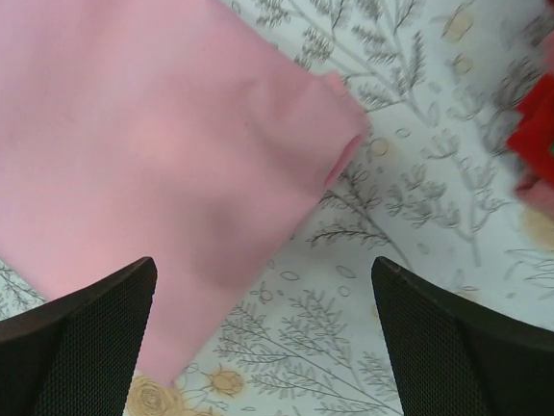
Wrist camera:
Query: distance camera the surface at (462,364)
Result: 8.1 cm
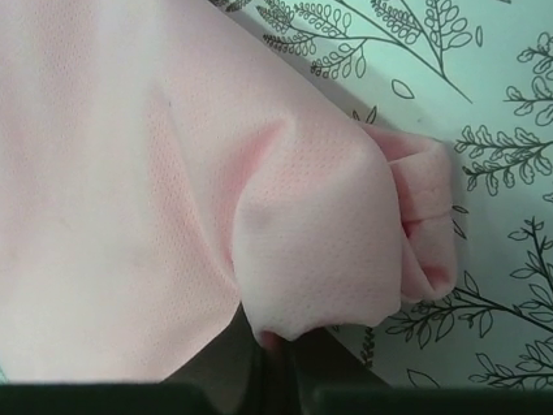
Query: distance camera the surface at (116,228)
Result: 17.2 cm
